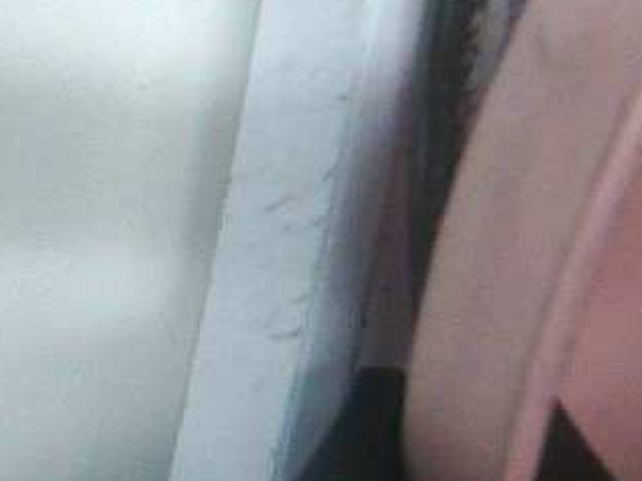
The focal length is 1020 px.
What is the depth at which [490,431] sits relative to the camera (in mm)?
85

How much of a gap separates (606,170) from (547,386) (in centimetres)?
1.8

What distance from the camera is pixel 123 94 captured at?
149mm

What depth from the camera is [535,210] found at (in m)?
0.082

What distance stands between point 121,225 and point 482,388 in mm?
82

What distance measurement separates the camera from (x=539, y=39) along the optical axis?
8.6 centimetres

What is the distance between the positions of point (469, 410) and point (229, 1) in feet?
0.286

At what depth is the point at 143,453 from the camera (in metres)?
0.166

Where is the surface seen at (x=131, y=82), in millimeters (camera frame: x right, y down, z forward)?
(-27, -23, 149)

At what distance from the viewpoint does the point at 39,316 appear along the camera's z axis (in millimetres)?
152

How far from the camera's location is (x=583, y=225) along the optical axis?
0.255 feet

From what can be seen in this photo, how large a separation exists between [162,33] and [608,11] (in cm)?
8.4

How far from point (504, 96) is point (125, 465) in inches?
4.00

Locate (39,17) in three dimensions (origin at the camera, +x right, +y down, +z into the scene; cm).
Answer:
(-3.7, -3.0, 14.1)

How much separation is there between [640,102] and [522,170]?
1.2cm

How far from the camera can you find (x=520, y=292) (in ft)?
0.270

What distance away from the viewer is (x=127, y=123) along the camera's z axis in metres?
0.150

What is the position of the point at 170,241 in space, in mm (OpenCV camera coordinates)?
(-22, 0, 158)
